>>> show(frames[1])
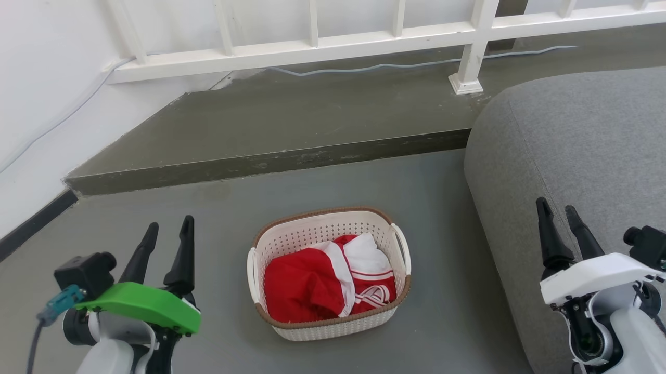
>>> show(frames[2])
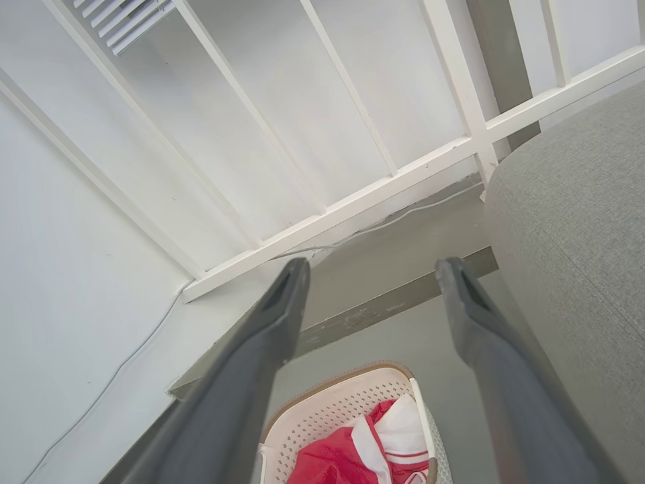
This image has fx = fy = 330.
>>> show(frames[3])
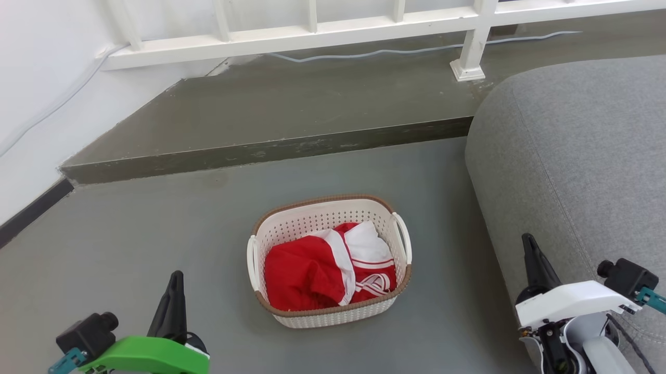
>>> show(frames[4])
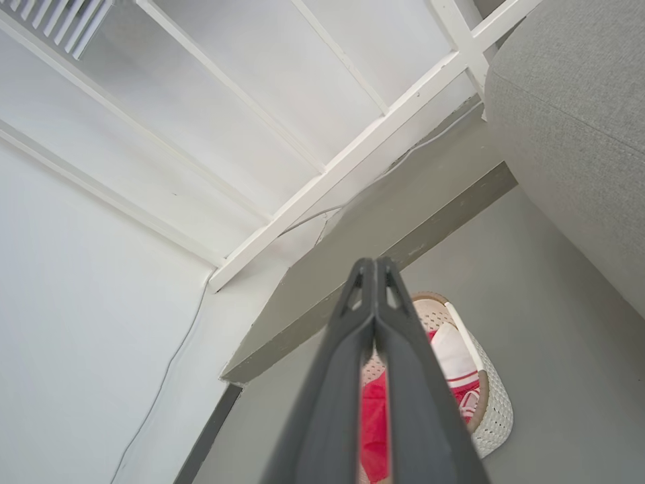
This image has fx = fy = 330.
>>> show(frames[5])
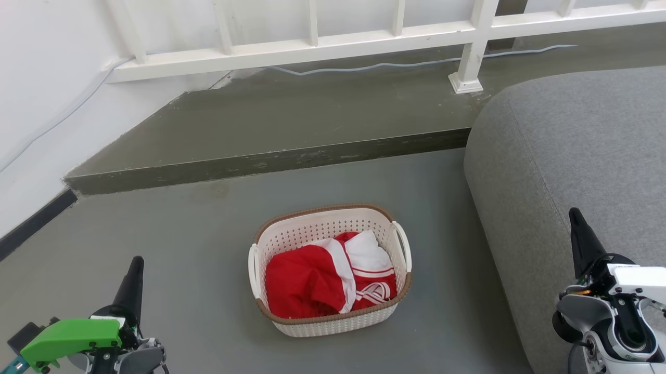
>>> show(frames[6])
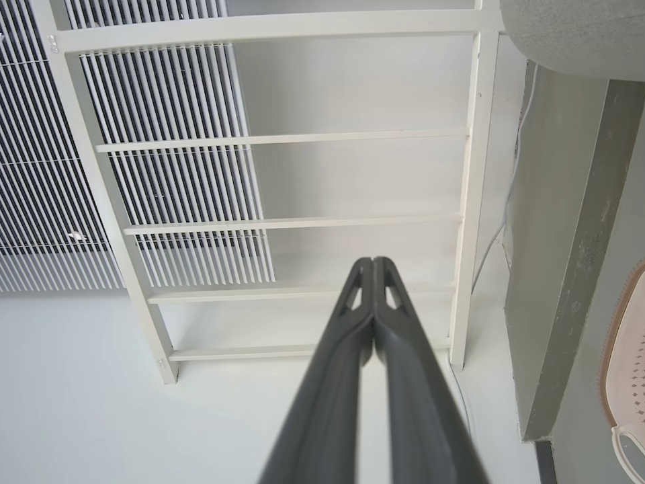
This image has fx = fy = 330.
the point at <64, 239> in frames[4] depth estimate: 79.0cm
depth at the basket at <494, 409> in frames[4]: 34.9cm
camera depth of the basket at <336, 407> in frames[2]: 57.5cm
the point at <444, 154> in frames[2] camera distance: 70.4cm
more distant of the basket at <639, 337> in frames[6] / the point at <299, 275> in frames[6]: the point at <299, 275> in frames[6]
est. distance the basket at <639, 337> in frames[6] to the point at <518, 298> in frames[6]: 36.3cm
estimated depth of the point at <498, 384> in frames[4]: 38.7cm
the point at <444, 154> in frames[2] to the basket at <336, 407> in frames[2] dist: 55.9cm
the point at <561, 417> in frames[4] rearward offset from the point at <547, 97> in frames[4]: 9.6cm
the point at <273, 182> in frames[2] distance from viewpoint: 102.2cm
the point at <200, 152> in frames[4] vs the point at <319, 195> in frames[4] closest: the point at <319, 195> in frames[4]
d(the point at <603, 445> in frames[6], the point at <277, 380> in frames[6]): 78.7cm
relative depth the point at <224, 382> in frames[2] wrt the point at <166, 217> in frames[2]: -84.1cm
